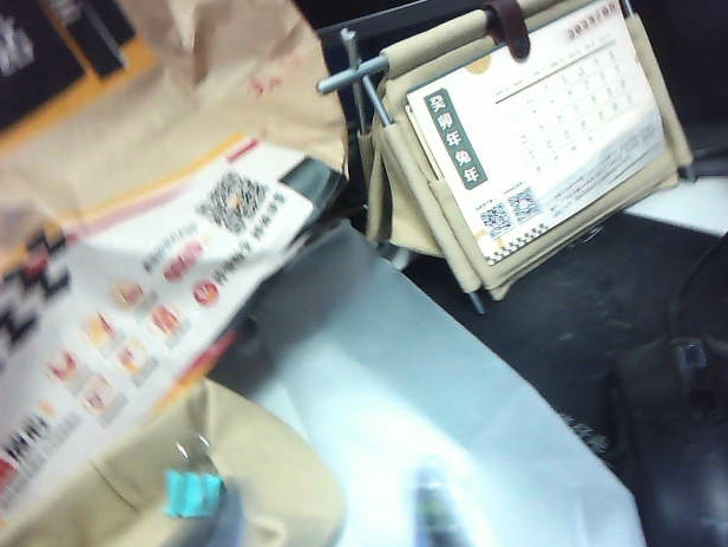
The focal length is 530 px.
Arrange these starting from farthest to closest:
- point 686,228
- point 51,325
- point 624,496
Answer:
point 686,228 > point 51,325 > point 624,496

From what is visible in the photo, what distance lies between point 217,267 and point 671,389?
21.5cm

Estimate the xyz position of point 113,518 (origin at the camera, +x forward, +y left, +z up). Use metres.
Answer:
(0.266, 0.122, -0.119)

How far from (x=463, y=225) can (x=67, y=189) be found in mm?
222

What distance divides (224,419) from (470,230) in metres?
0.178

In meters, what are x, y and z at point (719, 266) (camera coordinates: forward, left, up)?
(0.302, -0.202, 0.004)

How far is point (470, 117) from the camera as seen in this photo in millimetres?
326

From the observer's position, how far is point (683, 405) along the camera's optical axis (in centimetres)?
21.2

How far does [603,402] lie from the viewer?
251 mm

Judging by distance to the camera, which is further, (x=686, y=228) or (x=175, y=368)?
(x=686, y=228)

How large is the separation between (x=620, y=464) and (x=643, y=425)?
1.9cm

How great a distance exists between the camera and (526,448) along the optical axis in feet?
0.795

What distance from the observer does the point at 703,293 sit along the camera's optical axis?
28.9 centimetres

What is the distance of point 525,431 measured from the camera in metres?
0.249

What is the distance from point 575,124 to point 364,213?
6.71 inches

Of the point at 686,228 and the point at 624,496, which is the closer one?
the point at 624,496

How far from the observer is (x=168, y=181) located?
30.4cm

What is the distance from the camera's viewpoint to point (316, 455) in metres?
0.270

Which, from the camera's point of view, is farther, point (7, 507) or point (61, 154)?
point (61, 154)

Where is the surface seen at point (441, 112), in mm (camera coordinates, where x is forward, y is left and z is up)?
(320, -47, 96)

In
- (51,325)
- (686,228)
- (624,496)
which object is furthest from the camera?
(686,228)

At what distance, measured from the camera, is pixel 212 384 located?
0.289 meters
